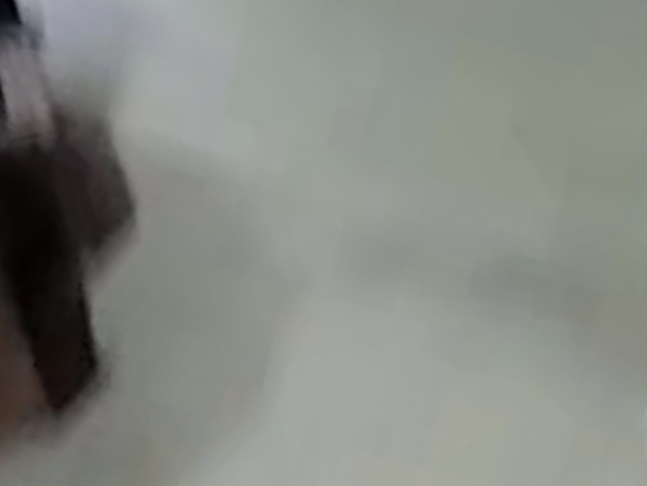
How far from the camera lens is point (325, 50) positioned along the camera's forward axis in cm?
246.5

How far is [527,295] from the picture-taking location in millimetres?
2036

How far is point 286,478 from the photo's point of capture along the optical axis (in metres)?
1.808

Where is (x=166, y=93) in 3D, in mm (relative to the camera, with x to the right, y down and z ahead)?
(-267, -263, 2493)

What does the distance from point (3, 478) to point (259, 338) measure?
39.2cm

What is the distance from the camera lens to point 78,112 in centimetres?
250.1

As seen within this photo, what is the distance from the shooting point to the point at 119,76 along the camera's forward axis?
2519 millimetres

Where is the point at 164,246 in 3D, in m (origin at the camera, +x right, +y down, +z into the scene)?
(-0.247, 0.007, 2.252)

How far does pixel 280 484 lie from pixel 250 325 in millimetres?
319

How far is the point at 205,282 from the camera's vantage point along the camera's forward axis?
2.159m

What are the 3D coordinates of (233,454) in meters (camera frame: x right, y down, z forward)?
(-0.117, 0.286, 1.857)

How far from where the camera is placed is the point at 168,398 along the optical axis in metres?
1.965

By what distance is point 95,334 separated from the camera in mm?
2117

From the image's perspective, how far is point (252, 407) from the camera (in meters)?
1.921

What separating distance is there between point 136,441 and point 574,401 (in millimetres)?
601
